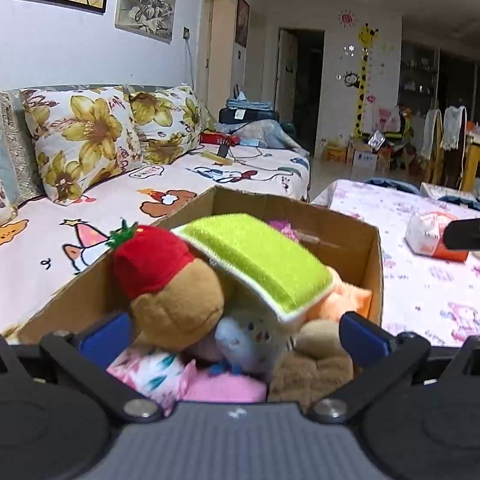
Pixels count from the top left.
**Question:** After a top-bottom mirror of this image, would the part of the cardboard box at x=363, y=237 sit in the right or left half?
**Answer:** Right.

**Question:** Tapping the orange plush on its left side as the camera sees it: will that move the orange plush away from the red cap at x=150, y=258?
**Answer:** Yes.

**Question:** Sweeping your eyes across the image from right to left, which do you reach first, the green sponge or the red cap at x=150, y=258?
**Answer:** The green sponge.

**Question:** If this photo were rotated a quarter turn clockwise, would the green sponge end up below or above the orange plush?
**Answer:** Above.

